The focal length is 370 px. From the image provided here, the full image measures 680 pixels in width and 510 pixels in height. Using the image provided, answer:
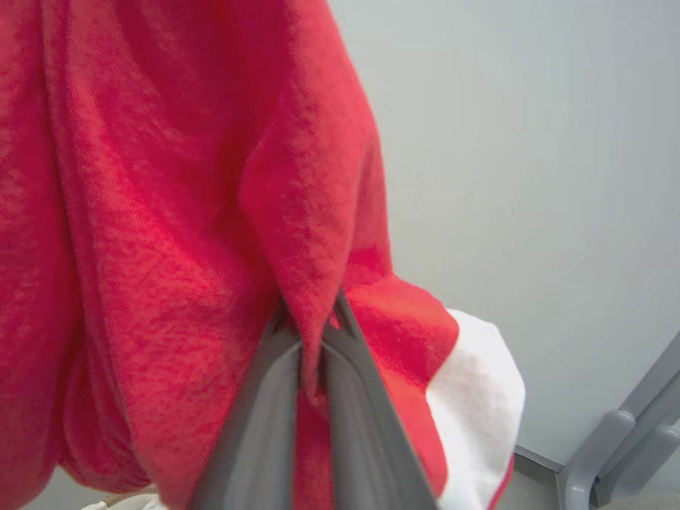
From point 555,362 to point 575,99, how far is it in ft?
1.324

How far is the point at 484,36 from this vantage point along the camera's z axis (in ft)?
1.693

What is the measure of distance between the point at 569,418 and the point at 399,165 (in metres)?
0.529

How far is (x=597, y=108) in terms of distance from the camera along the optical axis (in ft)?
1.652

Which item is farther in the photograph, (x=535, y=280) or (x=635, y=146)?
(x=535, y=280)

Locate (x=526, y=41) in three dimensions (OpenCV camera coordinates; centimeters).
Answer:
(24.1, -27.8, 50.1)

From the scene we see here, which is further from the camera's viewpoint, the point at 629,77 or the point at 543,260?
the point at 543,260

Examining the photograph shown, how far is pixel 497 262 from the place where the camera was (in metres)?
0.611

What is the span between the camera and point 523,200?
57.1cm

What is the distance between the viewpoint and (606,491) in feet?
2.014

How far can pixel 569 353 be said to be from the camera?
0.609 m

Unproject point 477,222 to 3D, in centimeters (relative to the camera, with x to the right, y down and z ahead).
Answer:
(21.8, -5.2, 60.4)

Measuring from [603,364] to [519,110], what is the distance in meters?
0.417

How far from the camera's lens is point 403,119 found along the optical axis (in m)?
0.596

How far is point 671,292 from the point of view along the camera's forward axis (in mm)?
534

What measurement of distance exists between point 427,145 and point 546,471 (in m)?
0.683
